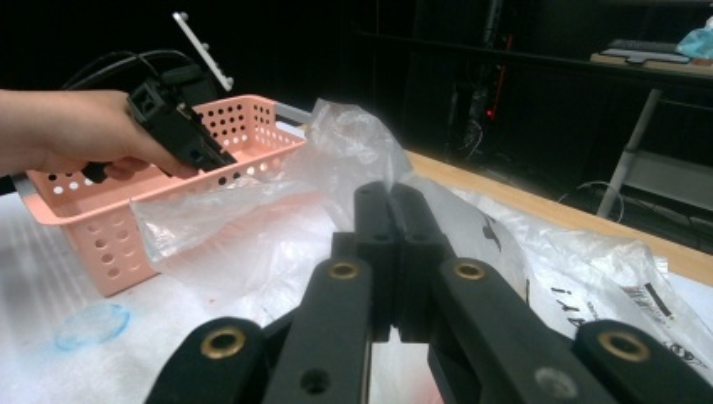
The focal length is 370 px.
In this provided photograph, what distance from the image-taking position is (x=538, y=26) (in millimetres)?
1761

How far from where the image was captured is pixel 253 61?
1.365 meters

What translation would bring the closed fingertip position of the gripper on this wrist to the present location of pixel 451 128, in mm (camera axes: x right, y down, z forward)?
(485, -383, 1784)

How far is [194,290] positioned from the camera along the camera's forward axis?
30.9 centimetres

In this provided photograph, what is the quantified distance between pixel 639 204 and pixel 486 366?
70.86 inches

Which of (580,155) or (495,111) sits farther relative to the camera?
(495,111)

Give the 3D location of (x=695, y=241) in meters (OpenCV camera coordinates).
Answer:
(1.381, 0.164, 1.480)

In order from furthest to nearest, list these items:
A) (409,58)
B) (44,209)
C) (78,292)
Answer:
(409,58)
(78,292)
(44,209)

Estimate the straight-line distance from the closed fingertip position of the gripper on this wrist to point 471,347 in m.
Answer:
0.057

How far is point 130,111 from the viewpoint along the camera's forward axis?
31.9 cm

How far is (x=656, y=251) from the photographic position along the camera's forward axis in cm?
38.6

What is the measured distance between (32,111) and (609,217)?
177.4 centimetres

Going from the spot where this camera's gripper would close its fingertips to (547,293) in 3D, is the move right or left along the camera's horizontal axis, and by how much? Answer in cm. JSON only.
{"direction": "right", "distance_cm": 14.9}

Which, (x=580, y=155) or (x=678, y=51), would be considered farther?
(x=580, y=155)

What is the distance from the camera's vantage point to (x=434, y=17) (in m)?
1.416

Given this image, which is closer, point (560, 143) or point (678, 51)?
point (678, 51)

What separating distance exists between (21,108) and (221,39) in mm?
1086

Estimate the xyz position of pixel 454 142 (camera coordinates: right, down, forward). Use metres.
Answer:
(0.519, -0.311, 1.924)

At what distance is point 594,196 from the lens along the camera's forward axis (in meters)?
1.556

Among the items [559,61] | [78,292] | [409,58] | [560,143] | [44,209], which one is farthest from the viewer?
[560,143]

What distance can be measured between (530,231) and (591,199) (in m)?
1.456

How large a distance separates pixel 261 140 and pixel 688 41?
1.199m

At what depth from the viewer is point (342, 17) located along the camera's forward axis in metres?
1.425

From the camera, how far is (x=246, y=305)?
0.965 ft

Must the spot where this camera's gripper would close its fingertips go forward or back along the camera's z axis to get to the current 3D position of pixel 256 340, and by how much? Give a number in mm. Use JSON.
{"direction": "back", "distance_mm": 55}

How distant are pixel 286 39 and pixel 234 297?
1407 mm

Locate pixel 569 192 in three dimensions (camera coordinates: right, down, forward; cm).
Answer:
(96.8, -3.9, 165.3)
